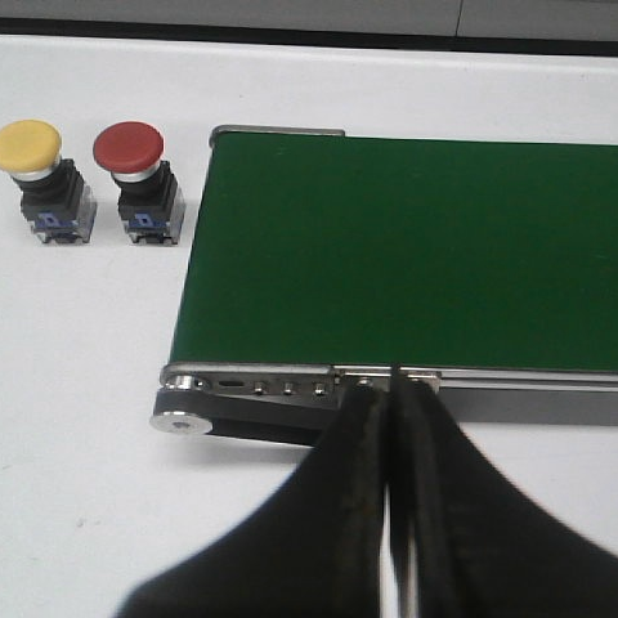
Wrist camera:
Answer: to be horizontally centred in the photo, the yellow button at (25, 147) moves right.
The sideways direction that takes the gripper away from the red button at (128, 147) is right.
